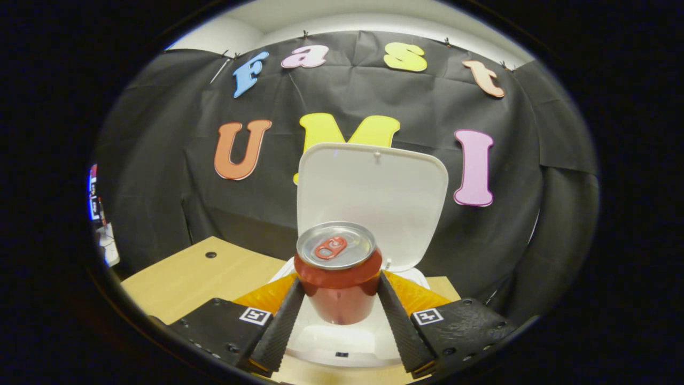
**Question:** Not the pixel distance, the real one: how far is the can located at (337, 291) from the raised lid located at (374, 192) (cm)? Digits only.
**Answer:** 14.0

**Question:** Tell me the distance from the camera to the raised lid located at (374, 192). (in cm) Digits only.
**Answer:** 20.5

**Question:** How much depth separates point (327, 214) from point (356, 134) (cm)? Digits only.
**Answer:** 31.0

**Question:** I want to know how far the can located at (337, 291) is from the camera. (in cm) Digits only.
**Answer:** 9.4

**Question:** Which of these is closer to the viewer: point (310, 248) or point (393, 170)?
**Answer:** point (310, 248)

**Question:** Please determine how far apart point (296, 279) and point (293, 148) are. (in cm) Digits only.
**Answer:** 55.8

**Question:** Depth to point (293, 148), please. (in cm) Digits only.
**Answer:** 57.8

